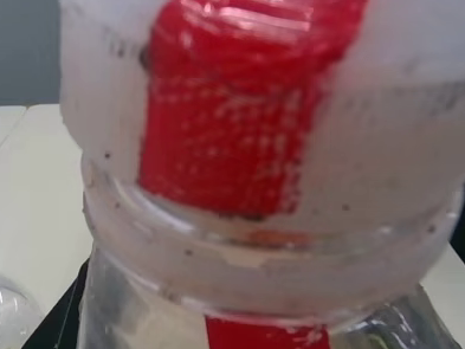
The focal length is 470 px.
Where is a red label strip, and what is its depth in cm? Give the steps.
Location: (247, 44)
Edge pixels: (151, 37), (327, 88)
Span in the image = sqrt((327 - 151)**2 + (88 - 37)**2) = 183 px
Physical span ~ 4.5 cm
Depth = focal length * physical span / span in the image = 470 * 4.5 / 183 = 11.6 cm
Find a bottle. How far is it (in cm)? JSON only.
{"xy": [284, 97], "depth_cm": 11.1}
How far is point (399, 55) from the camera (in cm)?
12.5
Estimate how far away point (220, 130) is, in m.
0.112
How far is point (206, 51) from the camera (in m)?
0.110
